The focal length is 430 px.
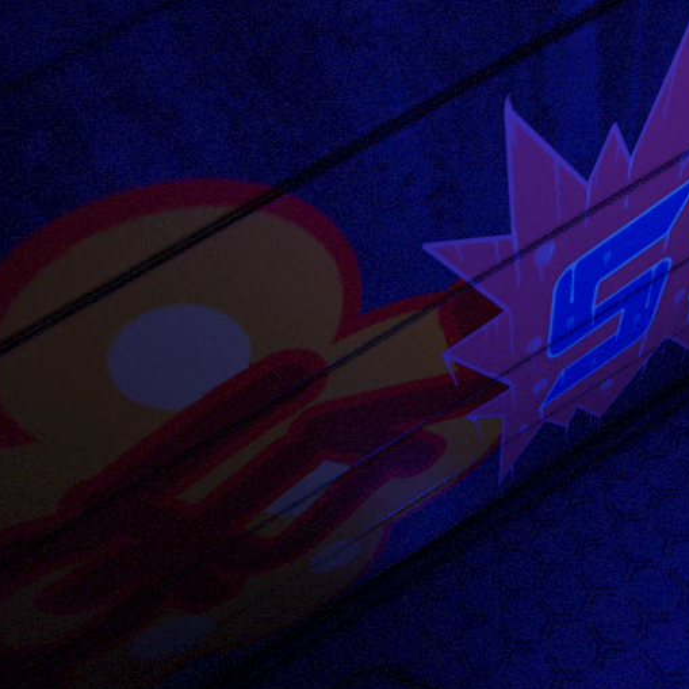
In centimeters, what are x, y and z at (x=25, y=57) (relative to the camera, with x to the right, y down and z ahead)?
(-71, -64, 109)

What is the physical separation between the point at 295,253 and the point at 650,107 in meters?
1.79

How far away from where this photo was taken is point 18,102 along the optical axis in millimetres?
1248

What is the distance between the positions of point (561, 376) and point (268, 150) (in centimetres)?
260

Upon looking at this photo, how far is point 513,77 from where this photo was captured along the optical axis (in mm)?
1685

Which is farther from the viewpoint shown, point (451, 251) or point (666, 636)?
point (666, 636)

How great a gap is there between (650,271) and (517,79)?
1806mm

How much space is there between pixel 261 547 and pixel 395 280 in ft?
6.70

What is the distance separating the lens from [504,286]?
2317mm

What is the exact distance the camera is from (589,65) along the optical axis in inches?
69.7

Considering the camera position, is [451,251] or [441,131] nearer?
[441,131]

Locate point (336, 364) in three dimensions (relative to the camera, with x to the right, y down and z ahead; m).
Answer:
(-0.03, 0.11, 2.18)

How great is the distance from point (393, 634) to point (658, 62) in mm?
4322

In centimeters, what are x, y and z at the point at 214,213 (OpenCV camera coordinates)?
(-44, -44, 157)

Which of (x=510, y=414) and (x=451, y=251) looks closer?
(x=451, y=251)

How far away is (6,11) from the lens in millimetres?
1044

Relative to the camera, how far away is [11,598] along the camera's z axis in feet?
7.45

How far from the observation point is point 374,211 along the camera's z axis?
1.79m

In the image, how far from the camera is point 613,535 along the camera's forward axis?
3513 mm

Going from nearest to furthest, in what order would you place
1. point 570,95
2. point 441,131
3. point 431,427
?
point 441,131 < point 570,95 < point 431,427

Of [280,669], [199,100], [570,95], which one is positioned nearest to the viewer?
[199,100]

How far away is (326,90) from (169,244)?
73 cm

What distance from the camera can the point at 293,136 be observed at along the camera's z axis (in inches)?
60.0
